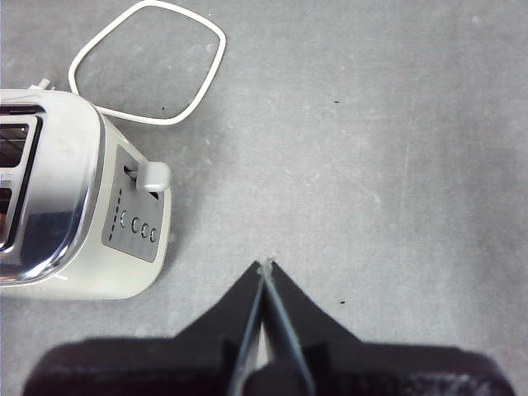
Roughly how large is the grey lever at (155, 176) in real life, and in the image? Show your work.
Real size ≈ 3.6 cm
Endpoints: (130, 176), (170, 176)
Size in pixels = 170 - 130 = 40 px
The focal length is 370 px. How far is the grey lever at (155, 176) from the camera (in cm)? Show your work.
Depth = focal length · real size / size in pixels = 370 · 3.6 / 40 = 33.3 cm
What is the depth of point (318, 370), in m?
0.063
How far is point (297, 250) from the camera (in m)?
0.418
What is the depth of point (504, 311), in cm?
38.2
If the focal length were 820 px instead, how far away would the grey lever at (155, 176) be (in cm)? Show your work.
Depth = focal length · real size / size in pixels = 820 · 3.6 / 40 = 73.8 cm
